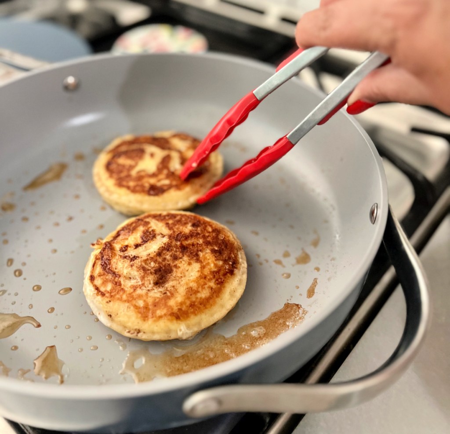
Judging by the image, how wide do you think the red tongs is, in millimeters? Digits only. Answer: 45
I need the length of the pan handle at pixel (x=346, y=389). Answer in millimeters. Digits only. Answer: 130
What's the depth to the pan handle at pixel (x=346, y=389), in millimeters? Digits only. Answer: 299
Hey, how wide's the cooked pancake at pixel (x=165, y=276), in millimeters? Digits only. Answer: 107
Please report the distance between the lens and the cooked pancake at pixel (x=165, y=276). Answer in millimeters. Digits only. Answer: 407
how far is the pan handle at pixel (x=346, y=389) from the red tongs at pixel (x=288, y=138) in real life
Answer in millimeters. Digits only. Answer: 175
